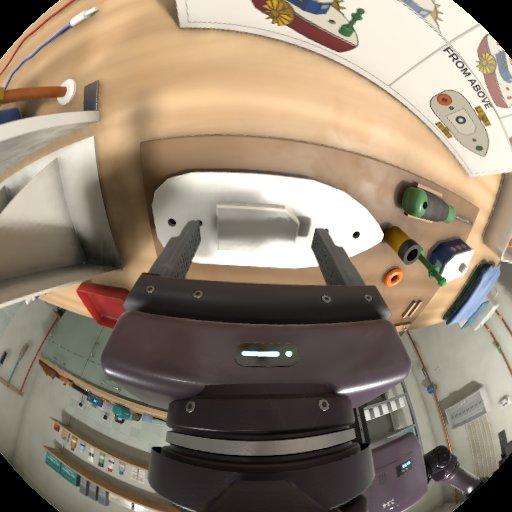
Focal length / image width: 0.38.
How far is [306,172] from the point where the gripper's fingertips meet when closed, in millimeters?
74

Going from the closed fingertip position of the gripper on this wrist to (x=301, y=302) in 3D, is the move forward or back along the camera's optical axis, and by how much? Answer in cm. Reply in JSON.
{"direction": "back", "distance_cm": 9.2}

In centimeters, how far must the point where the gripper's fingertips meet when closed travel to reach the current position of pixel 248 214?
1.8

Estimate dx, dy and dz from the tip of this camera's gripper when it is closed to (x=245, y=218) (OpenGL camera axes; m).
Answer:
(-0.010, 0.013, 0.002)

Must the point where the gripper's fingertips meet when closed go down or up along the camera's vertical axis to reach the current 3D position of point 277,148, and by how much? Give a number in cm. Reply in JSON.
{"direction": "up", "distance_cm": 7.5}

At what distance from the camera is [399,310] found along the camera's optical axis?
0.965ft

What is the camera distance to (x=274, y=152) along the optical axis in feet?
0.507

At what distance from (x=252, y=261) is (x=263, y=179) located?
0.280 feet

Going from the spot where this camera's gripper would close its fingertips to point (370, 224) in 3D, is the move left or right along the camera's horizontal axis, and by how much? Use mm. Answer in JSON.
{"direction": "right", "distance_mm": 117}

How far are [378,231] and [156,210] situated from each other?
22.8 centimetres

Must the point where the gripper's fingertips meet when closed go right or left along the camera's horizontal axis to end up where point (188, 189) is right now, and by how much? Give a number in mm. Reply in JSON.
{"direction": "left", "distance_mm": 60}

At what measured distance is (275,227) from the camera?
0.544 feet

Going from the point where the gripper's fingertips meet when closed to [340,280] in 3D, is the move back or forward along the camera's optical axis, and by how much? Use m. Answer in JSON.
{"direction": "back", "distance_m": 0.055}

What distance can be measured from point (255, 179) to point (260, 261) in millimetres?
85

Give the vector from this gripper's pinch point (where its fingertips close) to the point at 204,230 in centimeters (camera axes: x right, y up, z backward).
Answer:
(-5.0, 0.5, -1.7)

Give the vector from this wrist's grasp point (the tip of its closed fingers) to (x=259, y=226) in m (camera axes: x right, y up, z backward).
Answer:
(0.002, 0.006, -0.002)

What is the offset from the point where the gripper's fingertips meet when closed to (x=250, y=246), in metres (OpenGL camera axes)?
(-0.006, -0.010, -0.014)

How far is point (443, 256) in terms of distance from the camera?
194 millimetres

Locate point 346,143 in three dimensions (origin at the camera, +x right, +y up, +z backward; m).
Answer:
(0.091, 0.113, -0.159)

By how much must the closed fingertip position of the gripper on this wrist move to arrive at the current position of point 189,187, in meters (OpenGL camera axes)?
(-0.059, 0.041, 0.007)
